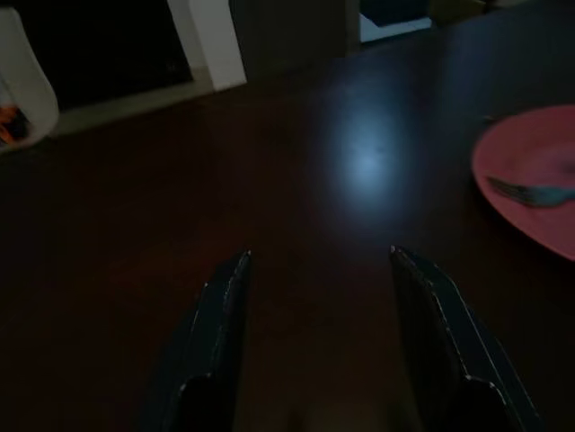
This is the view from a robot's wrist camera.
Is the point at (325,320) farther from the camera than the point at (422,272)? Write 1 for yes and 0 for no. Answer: 1
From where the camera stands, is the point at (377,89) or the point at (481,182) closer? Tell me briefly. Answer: The point at (481,182) is in front.
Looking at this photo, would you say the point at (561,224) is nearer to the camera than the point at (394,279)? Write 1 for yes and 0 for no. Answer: 0
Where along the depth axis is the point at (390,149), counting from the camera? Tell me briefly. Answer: It's about 35.6 cm away.
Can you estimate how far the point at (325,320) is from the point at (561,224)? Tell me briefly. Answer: Roughly 17.5 cm.
